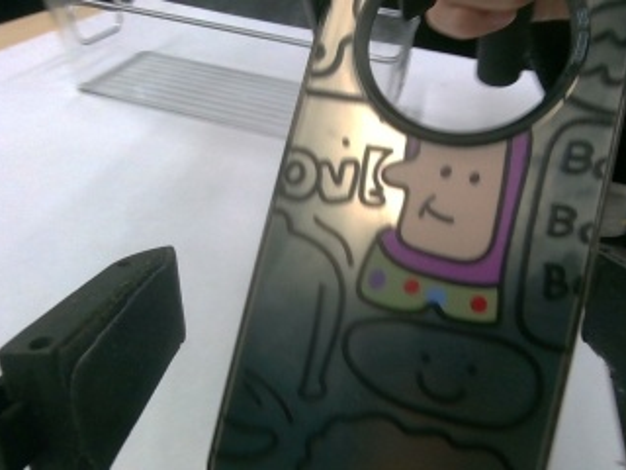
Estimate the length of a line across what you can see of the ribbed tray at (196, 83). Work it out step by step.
Physical span ~ 14.9 cm
Edges: (108, 71), (286, 109)
Apparent span = sqrt((286 - 108)**2 + (109 - 71)**2) = 182 px
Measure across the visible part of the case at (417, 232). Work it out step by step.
Physical span ~ 7.7 cm
Edges: (273, 199), (587, 272)
Apparent span = sqrt((587 - 273)**2 + (272 - 199)**2) = 322 px
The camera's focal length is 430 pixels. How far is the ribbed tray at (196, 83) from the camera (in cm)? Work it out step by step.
Distance = focal length * physical span / apparent span = 430 * 14.9 / 182 = 35.2 cm
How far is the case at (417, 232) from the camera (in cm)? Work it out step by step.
Distance = focal length * physical span / apparent span = 430 * 7.7 / 322 = 10.3 cm
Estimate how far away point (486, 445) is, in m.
0.098
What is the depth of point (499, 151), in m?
0.103
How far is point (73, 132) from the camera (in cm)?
29.4
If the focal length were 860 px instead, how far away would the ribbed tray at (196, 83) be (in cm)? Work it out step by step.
Distance = focal length * physical span / apparent span = 860 * 14.9 / 182 = 70.4 cm
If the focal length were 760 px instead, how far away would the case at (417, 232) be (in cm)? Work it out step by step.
Distance = focal length * physical span / apparent span = 760 * 7.7 / 322 = 18.2 cm
